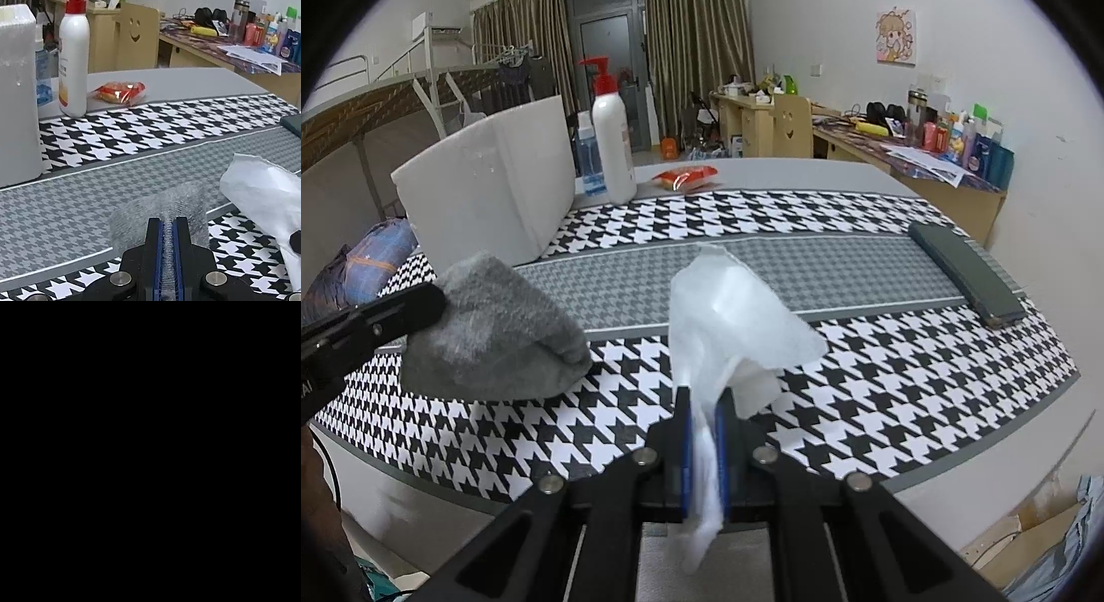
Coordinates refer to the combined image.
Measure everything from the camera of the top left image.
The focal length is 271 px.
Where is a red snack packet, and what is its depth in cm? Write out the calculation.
Location: (121, 90)
Opposite edges: (94, 93), (142, 93)
Size in the image = 142 - 94 = 48 px
True size ≈ 8.0 cm
Distance from the camera = focal length · true size / size in the image = 271 · 8.0 / 48 = 45.2 cm
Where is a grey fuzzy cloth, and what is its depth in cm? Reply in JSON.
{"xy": [164, 207], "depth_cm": 13.1}
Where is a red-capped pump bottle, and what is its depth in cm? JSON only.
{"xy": [74, 60], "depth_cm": 32.6}
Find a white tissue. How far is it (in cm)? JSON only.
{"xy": [278, 197], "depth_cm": 21.9}
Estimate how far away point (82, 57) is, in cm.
33.0
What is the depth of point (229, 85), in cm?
60.5
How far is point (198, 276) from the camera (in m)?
0.081
